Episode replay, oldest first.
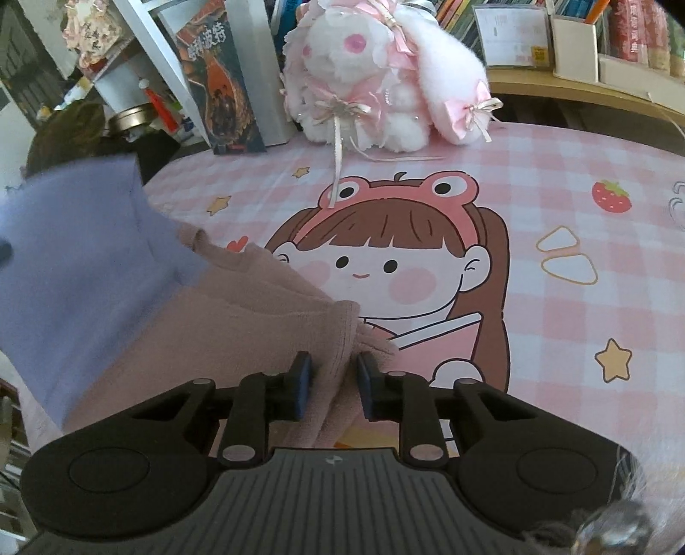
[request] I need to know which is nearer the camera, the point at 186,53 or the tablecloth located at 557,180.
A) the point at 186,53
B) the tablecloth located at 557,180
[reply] B) the tablecloth located at 557,180
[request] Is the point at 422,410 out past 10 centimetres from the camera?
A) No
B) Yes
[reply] A) No
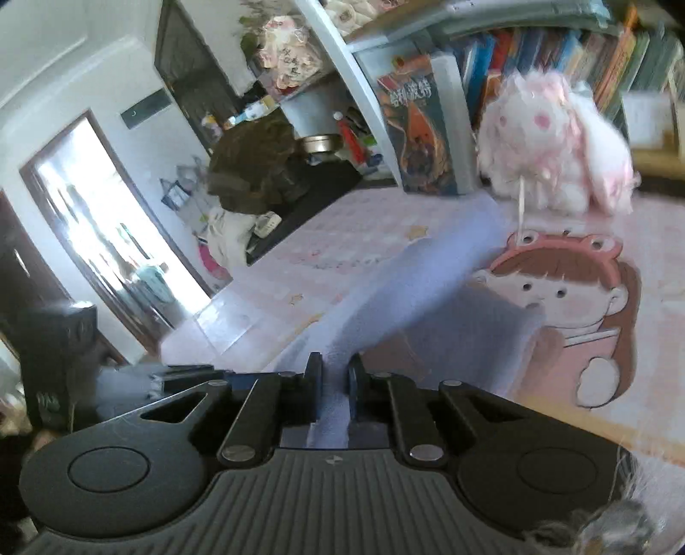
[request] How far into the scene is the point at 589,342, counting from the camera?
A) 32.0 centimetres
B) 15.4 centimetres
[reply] B) 15.4 centimetres
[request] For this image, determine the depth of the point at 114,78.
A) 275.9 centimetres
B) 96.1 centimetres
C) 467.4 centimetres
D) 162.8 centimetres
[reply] D) 162.8 centimetres
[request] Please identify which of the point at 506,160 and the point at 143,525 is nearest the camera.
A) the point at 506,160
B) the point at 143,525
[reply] B) the point at 143,525
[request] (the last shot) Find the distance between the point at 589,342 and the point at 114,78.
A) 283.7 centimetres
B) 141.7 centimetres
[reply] A) 283.7 centimetres
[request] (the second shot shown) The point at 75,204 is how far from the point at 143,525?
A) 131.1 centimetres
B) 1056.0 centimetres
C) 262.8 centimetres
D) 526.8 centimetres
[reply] C) 262.8 centimetres
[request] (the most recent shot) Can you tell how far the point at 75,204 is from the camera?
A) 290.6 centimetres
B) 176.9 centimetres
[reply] B) 176.9 centimetres
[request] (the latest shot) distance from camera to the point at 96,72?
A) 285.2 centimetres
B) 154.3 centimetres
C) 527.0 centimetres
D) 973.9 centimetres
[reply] B) 154.3 centimetres
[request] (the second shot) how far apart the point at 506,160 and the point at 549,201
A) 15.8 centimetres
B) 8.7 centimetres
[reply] B) 8.7 centimetres
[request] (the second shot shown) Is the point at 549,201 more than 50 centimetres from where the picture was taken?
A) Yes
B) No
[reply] B) No
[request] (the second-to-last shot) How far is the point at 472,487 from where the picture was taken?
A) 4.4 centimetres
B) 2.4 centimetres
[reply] A) 4.4 centimetres
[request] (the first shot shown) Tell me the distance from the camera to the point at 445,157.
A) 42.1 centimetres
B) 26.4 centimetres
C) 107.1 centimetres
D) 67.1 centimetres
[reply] B) 26.4 centimetres
